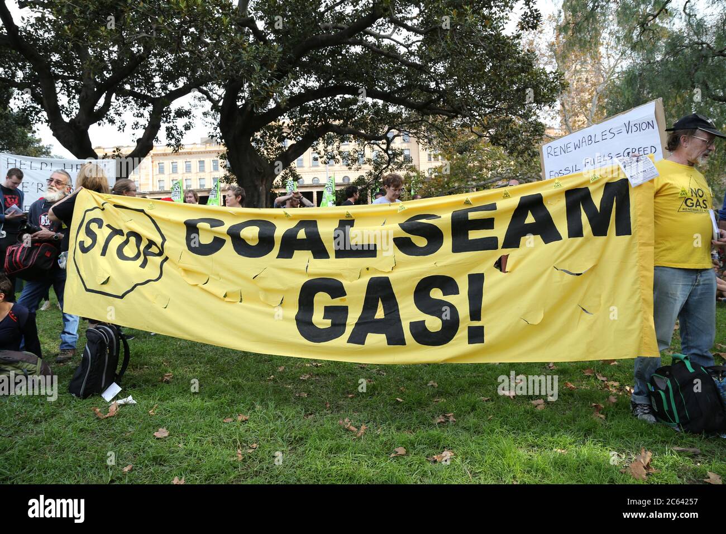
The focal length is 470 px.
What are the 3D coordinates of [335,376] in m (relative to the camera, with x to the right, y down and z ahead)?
(-0.28, 1.12, 4.80)

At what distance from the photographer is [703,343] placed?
3.52 metres

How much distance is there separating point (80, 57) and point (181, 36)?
4.05m

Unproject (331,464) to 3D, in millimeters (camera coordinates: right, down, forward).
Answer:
(-203, 1268, 3027)

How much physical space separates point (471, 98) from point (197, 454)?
1071 cm

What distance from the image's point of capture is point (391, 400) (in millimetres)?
4098

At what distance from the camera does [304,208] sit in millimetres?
4266

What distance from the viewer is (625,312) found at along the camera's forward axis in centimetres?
345

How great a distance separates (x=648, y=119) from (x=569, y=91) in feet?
78.2

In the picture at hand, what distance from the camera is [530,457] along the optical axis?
10.0 feet

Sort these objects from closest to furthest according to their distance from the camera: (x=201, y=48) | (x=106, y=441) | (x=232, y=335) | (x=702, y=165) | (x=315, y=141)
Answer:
(x=106, y=441)
(x=232, y=335)
(x=201, y=48)
(x=702, y=165)
(x=315, y=141)

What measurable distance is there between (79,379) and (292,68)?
10504 millimetres

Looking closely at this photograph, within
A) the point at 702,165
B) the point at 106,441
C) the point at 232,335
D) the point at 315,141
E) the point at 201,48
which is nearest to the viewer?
the point at 106,441

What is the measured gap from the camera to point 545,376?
4.57 meters

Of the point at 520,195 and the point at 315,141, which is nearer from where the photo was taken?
the point at 520,195

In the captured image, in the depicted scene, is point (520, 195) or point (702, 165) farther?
point (702, 165)

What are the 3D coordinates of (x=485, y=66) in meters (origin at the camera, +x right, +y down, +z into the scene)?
(2.74, -4.50, 10.59)

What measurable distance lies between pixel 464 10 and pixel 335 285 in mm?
8334

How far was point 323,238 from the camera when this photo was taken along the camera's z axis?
4117 mm

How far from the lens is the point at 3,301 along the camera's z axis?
425 cm

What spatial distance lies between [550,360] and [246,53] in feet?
27.4

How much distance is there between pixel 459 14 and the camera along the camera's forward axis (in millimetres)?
9883

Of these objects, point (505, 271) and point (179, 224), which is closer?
point (505, 271)
